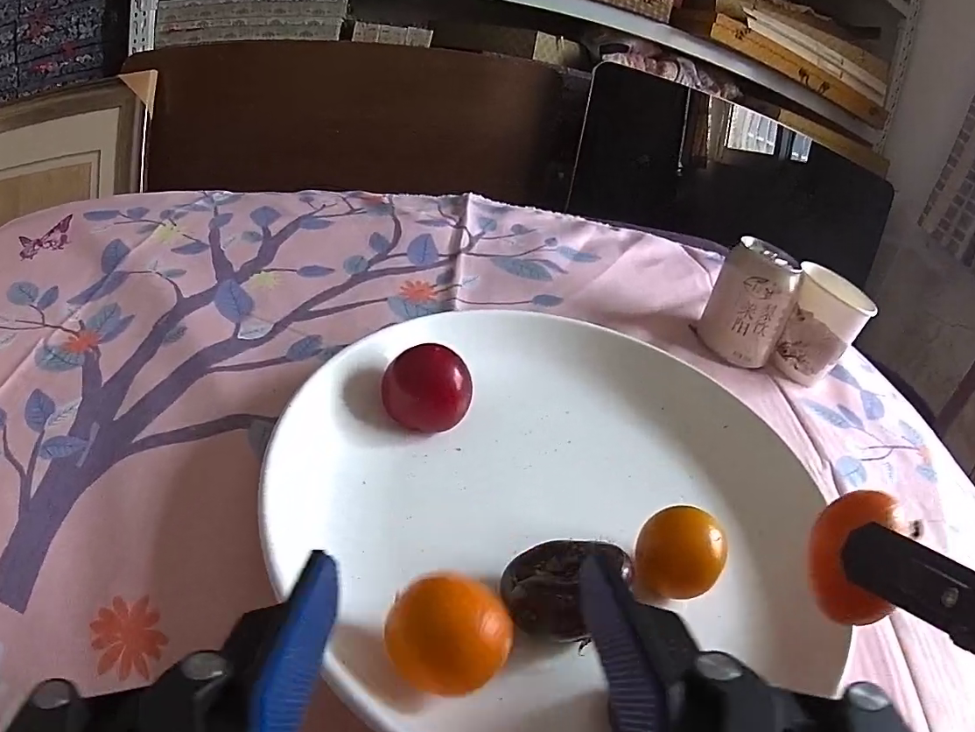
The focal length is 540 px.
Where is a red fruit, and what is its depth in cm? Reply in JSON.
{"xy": [429, 381], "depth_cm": 23.1}
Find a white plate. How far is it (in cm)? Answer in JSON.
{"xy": [585, 428], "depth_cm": 27.5}
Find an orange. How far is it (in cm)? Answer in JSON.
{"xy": [448, 629], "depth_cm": 14.0}
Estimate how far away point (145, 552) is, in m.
0.181
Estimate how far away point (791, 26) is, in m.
0.814
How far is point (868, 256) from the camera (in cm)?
111.1
